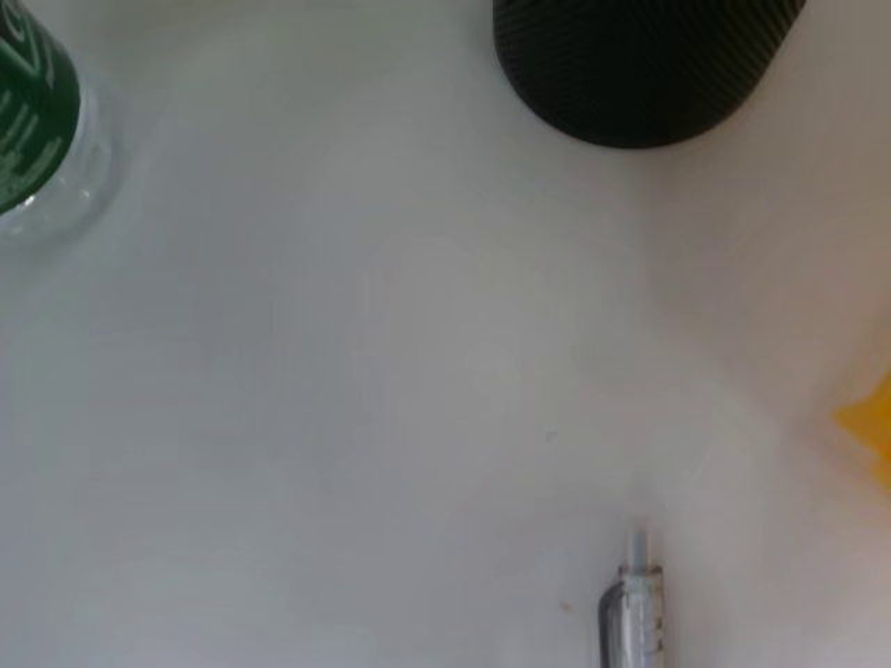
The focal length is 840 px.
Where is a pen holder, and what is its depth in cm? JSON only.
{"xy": [642, 70], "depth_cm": 19.6}
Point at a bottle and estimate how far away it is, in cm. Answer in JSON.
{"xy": [43, 125], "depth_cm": 19.7}
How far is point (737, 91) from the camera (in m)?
0.21
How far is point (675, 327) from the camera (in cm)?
22.1
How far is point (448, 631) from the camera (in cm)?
20.9
